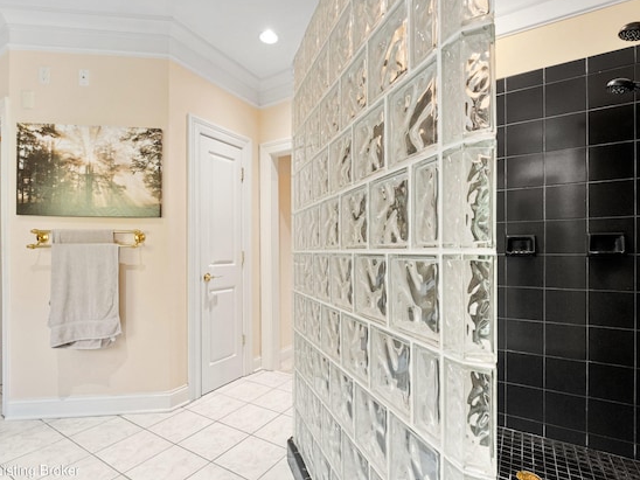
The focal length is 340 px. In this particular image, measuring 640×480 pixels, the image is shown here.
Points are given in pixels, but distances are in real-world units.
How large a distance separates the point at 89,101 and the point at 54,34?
1.44ft

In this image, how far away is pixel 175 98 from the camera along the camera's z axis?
2.35 metres

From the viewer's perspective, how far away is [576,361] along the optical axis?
5.77 feet

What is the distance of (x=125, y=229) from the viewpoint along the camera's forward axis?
2233 mm

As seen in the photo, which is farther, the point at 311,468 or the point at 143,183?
the point at 143,183

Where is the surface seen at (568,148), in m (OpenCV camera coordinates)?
(1.30, -0.48, 1.78)

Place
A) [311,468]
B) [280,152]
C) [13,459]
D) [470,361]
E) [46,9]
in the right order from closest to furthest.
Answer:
[470,361] < [311,468] < [13,459] < [46,9] < [280,152]

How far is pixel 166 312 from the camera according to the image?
2.29 m

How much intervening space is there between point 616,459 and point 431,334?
1.78m

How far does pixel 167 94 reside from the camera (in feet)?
7.55

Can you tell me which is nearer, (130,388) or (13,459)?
(13,459)

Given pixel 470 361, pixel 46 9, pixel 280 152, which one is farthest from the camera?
pixel 280 152

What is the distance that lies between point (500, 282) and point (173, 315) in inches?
82.2

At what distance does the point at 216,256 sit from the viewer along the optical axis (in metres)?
2.65

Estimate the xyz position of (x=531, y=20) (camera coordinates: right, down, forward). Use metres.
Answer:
(1.16, -1.20, 1.87)

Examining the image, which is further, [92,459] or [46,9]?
[46,9]

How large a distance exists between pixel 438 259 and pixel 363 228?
320 millimetres

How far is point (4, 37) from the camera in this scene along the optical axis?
221 centimetres

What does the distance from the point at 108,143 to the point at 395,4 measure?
2.12m

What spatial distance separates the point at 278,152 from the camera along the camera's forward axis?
2.99 m

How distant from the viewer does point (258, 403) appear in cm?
237

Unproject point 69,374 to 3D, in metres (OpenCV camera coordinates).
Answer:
(-1.58, 0.85, 2.16)

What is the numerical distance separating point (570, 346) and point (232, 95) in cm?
287
